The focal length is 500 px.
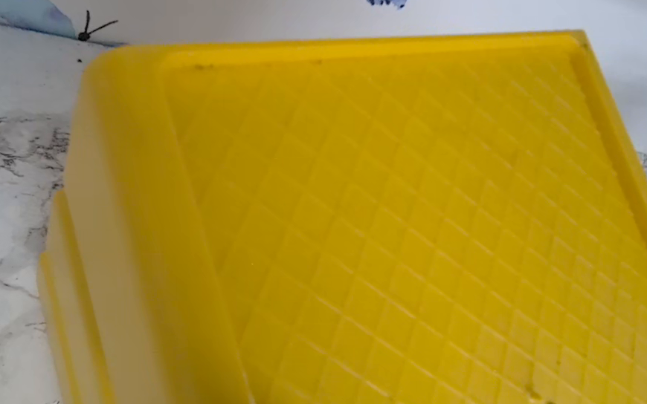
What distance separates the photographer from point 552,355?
0.492 feet

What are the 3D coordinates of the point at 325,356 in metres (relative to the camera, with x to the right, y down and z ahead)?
(0.000, 0.032, 0.109)

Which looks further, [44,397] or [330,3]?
[330,3]

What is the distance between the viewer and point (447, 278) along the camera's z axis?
137 mm

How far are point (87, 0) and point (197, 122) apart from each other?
9.88 inches

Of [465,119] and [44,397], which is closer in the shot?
[465,119]

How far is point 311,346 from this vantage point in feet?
0.35

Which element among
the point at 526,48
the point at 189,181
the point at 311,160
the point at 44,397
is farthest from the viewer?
the point at 44,397

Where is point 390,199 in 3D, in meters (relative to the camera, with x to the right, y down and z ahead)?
(0.016, 0.000, 0.136)

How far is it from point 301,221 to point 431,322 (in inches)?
1.62

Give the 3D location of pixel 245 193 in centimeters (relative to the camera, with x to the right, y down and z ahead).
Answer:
(-1.8, -0.2, 11.3)

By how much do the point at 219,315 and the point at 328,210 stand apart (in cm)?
4.2

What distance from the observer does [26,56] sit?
30.6cm

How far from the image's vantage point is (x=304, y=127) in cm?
12.9

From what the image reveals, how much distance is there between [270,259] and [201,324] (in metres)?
0.03

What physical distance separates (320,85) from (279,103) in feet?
0.05

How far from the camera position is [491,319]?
0.14m

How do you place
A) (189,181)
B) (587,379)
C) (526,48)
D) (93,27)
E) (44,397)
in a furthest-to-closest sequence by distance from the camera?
(93,27)
(44,397)
(526,48)
(587,379)
(189,181)

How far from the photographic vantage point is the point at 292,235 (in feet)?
0.38

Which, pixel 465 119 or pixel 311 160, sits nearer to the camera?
pixel 311 160

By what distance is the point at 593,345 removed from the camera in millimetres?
161

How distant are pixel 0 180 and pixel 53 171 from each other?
3.1cm

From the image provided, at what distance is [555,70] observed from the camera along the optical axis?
0.20 m
